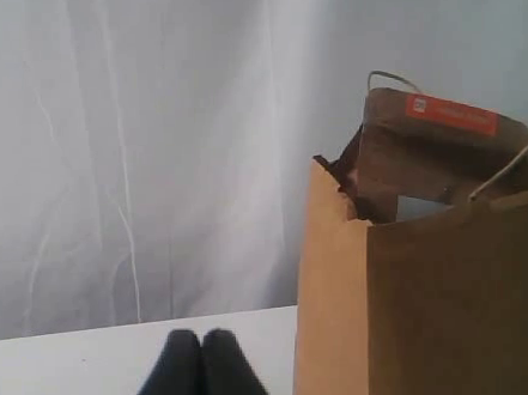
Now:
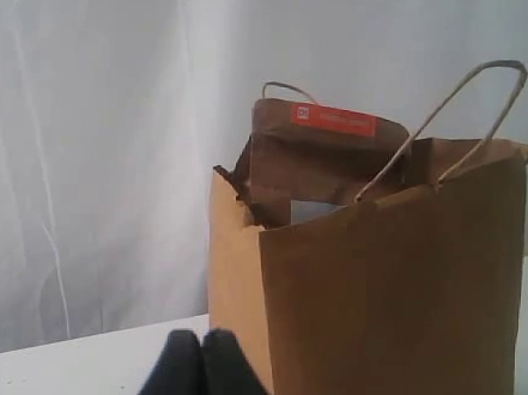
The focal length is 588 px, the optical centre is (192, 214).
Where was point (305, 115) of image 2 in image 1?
[422, 108]
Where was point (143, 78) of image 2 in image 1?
[226, 68]
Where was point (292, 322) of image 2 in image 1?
[394, 323]
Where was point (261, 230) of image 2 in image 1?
[369, 225]
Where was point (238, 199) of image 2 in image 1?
[340, 191]
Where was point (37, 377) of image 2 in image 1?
[110, 358]
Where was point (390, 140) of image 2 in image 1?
[511, 139]
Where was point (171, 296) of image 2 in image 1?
[241, 288]
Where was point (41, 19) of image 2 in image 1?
[130, 7]
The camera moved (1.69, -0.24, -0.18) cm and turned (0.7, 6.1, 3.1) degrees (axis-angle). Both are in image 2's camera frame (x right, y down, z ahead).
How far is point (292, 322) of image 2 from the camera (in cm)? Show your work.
In image 1: (394, 323)
Lens distortion: small
With the camera's turn undone = (394, 323) rotated by (-0.7, -6.1, -3.1) degrees = (332, 318)
Parallax in x = 332 - 292 = 40 px
Pixels from centre = 332 - 192 = 140 px
Depth = (focal length * move right - pixels from centre * move ahead) / parallax = (588 * 1.69 - 140 * (-0.18)) / 40 = (993.72 - (-25.2)) / 40 = 1018.92 / 40 = 25.5 cm
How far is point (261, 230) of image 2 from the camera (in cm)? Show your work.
In image 1: (369, 225)
Lens distortion: small
With the camera's turn undone = (369, 225) rotated by (-0.7, -6.1, -3.1) degrees = (303, 224)
Parallax in x = 303 - 261 = 42 px
Pixels from centre = 303 - 192 = 111 px
Depth = (focal length * move right - pixels from centre * move ahead) / parallax = (588 * 1.69 - 111 * (-0.18)) / 42 = (993.72 - (-19.98)) / 42 = 1013.7 / 42 = 24.1 cm
